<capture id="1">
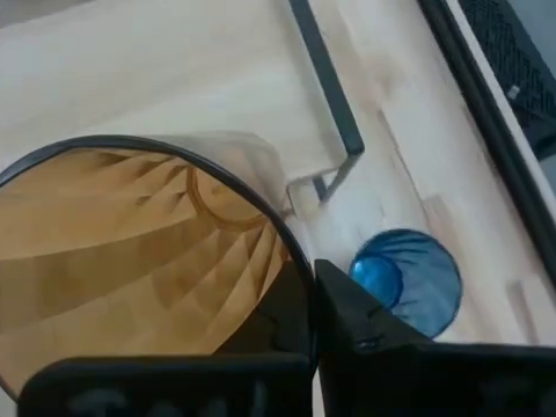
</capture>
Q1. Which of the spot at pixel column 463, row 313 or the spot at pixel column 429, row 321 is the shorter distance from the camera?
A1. The spot at pixel column 429, row 321

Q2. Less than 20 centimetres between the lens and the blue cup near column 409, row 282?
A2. No

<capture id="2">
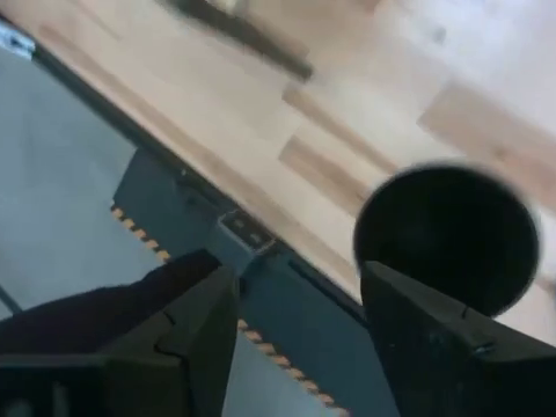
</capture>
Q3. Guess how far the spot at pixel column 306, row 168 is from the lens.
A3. 31.6 centimetres

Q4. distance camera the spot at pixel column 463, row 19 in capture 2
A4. 26.2 centimetres

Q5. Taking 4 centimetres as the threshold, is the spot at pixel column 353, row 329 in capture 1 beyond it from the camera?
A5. Yes

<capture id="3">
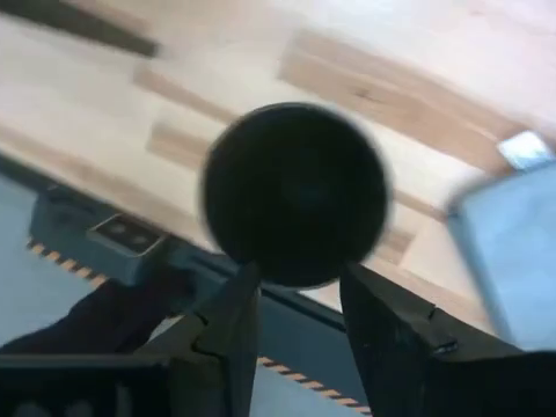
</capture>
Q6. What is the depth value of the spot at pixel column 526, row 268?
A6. 25.3 centimetres

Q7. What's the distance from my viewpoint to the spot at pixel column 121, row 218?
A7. 28.8 centimetres

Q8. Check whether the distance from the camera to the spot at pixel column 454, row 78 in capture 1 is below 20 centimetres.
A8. No

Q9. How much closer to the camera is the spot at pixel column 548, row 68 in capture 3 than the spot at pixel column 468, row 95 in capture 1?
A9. 20.5 centimetres

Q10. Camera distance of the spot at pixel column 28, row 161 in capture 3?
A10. 30.5 centimetres

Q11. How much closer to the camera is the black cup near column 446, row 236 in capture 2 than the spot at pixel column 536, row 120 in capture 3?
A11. 6.9 centimetres

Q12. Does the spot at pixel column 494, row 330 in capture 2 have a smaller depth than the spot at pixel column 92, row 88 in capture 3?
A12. Yes

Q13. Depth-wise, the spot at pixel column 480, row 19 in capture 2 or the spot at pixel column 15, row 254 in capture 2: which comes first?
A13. The spot at pixel column 480, row 19 in capture 2

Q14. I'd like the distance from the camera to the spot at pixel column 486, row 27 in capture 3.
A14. 23.5 centimetres

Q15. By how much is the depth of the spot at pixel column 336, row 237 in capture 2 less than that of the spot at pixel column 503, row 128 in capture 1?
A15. 10.6 centimetres

